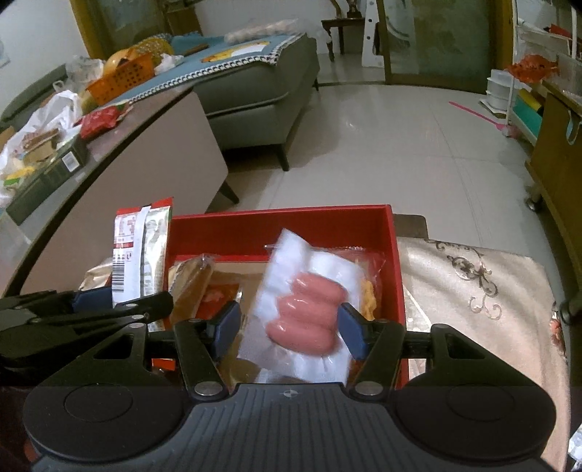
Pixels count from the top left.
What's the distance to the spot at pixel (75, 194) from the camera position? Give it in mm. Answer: Around 308 mm.
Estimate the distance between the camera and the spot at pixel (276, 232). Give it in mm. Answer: Somewhere near 276 mm.
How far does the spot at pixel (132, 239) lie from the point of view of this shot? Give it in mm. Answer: The spot at pixel (132, 239) sits about 188 mm away.
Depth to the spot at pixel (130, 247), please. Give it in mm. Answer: I'd say 187 mm.
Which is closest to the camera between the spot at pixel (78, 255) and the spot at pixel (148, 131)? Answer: The spot at pixel (78, 255) is closer to the camera.
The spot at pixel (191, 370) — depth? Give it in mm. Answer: Its depth is about 63 mm.
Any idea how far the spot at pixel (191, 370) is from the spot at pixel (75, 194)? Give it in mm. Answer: roughly 401 mm
